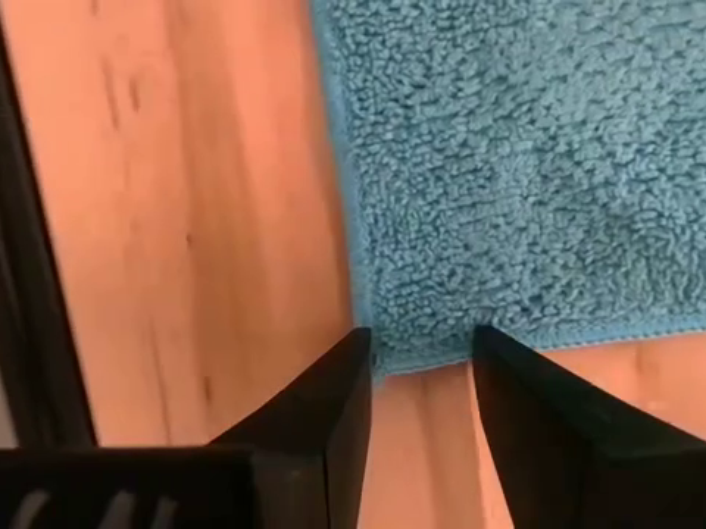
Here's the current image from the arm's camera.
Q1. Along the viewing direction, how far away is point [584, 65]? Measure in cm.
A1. 9.6 centimetres

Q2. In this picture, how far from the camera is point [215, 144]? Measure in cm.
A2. 10.9 centimetres

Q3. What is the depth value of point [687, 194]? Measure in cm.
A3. 9.7 centimetres

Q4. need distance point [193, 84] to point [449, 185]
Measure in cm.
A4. 6.1 centimetres

